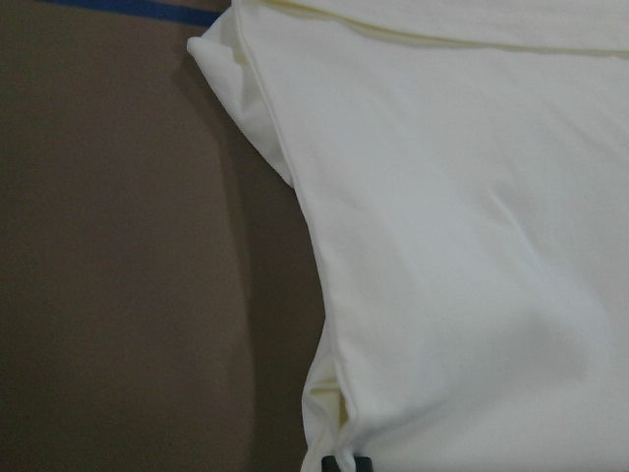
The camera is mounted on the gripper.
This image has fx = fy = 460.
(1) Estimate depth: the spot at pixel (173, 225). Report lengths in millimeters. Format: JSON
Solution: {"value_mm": 190}
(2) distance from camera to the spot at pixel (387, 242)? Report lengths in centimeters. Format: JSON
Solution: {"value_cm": 19.5}
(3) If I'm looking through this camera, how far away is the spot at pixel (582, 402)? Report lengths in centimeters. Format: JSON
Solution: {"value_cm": 20.8}
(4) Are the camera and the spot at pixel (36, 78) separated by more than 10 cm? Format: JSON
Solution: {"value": true}
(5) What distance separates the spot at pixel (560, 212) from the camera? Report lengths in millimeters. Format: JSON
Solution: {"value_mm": 245}
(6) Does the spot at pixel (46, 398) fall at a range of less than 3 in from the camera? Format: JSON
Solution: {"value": false}
